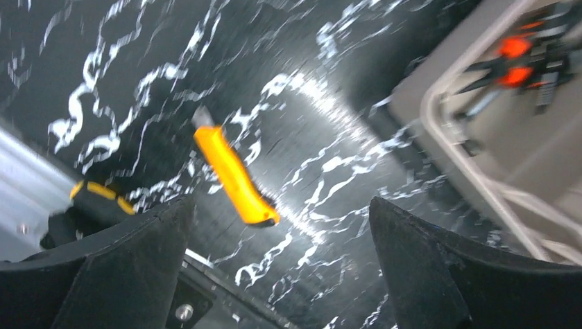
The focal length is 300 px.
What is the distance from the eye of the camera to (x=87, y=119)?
30.2cm

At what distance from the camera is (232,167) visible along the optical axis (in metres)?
0.31

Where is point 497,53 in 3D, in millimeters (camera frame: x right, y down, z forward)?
(208, -112, 305)

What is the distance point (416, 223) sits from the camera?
0.11 metres

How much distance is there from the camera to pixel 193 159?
12.75 inches

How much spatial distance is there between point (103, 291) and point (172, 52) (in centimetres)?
27.4

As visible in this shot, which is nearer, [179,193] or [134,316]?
[134,316]

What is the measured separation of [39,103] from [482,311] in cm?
38.4

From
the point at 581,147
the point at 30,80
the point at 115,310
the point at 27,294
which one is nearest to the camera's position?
the point at 27,294

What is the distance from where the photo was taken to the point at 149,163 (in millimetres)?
319

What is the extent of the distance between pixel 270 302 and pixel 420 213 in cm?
21.8

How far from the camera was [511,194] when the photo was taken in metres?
0.36

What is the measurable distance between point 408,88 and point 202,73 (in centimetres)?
20.4

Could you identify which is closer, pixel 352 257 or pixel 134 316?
pixel 134 316

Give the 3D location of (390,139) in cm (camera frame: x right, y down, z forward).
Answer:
(11.3, -2.8, 34.3)

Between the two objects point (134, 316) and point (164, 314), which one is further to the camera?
point (164, 314)

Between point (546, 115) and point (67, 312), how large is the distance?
0.47 metres

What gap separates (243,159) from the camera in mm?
330

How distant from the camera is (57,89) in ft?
0.96

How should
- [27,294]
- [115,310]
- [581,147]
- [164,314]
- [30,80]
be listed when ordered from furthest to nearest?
[581,147] > [30,80] > [164,314] > [115,310] > [27,294]

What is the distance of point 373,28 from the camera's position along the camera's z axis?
313 millimetres

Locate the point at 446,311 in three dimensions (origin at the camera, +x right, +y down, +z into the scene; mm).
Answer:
(42, 40, 80)

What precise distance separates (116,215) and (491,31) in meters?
0.37
